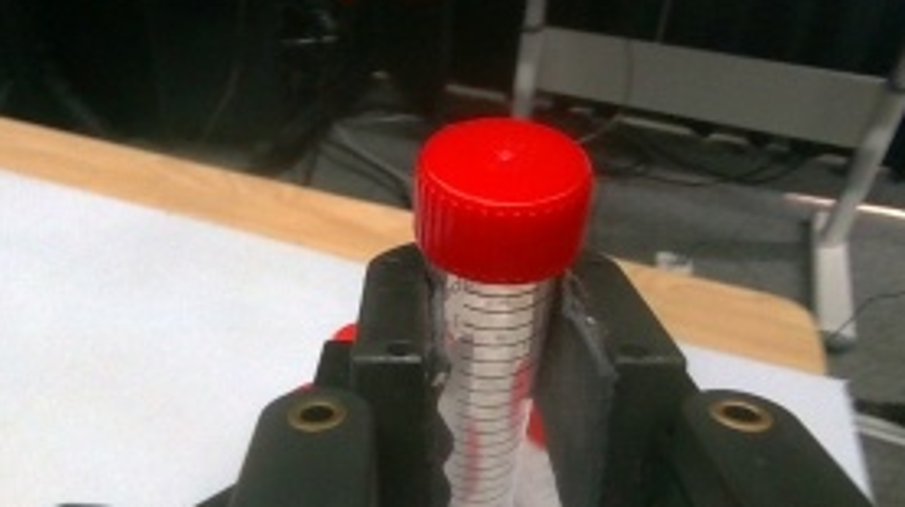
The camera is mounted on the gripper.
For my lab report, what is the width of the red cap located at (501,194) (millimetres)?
About 19 mm, judging by the image.
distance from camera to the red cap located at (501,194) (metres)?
The depth is 0.075 m.
